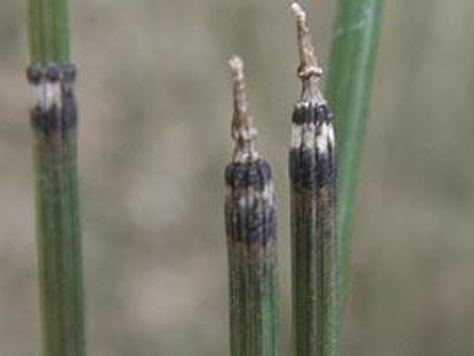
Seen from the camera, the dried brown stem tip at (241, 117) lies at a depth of 20 cm.
